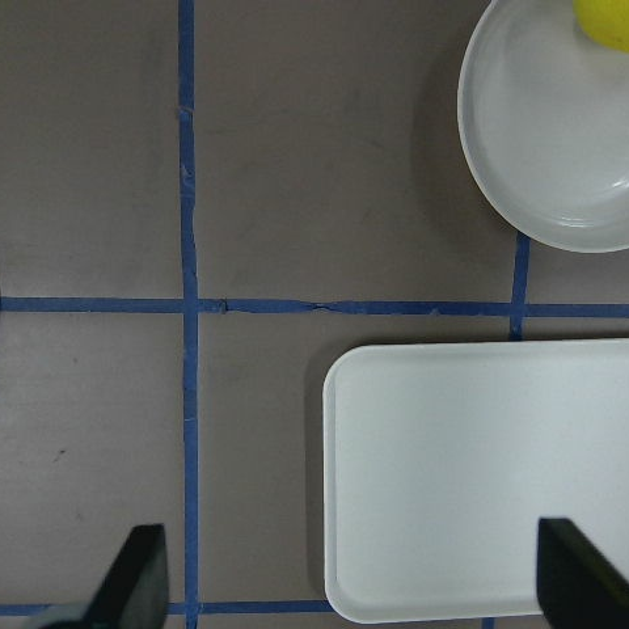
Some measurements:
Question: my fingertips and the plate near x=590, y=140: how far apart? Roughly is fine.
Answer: Looks like 37 centimetres.

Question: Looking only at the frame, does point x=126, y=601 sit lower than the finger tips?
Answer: Yes.

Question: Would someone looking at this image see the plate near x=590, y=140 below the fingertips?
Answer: No.

